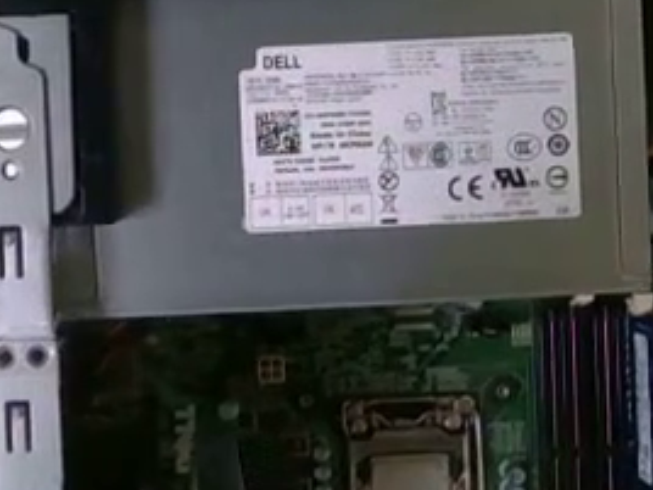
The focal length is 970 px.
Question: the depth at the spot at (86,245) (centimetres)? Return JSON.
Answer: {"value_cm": 21.7}

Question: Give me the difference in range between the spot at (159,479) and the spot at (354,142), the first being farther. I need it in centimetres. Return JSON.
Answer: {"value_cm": 14.1}

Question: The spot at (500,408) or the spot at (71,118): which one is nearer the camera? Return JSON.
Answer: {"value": "spot at (71,118)"}

